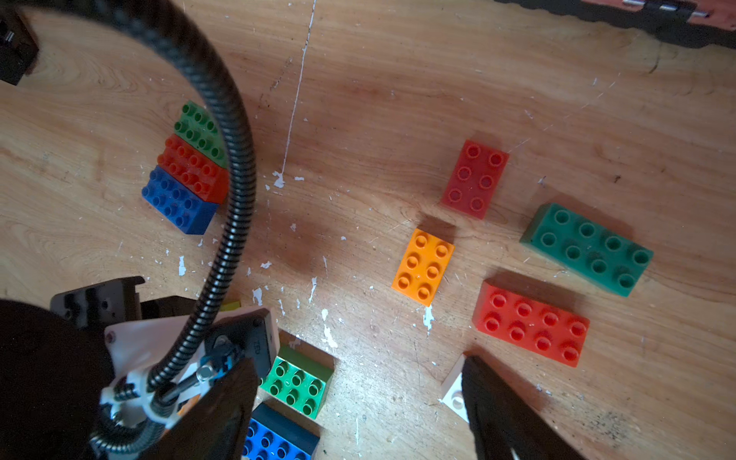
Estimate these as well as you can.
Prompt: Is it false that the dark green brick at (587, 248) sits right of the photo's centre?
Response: no

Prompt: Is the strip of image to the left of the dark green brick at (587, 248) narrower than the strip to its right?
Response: no

